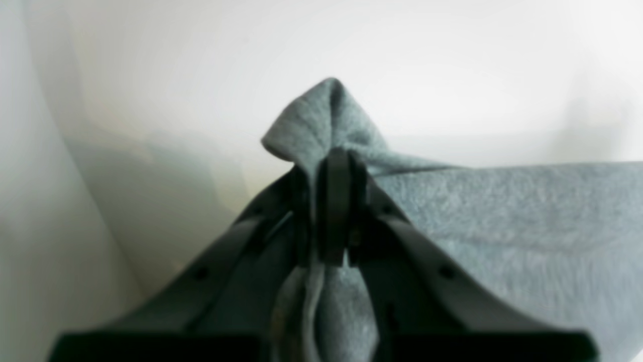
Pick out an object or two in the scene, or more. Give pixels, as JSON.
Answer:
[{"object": "T-shirt", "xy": [503, 221]}]

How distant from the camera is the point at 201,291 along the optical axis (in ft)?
0.189

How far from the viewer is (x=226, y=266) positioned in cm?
6.5
